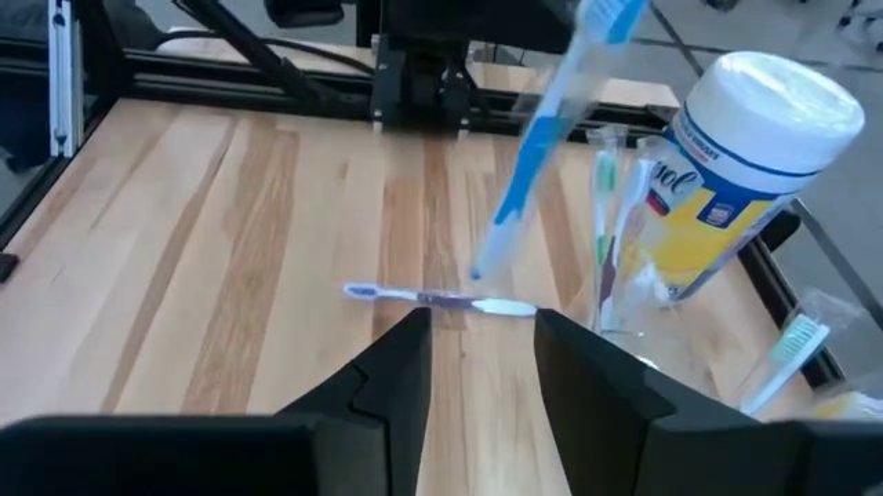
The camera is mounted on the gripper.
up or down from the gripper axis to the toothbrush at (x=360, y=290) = down
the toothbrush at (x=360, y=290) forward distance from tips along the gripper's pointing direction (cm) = 26.9
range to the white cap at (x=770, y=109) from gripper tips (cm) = 29.8
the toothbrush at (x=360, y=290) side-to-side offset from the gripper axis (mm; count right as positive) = -83
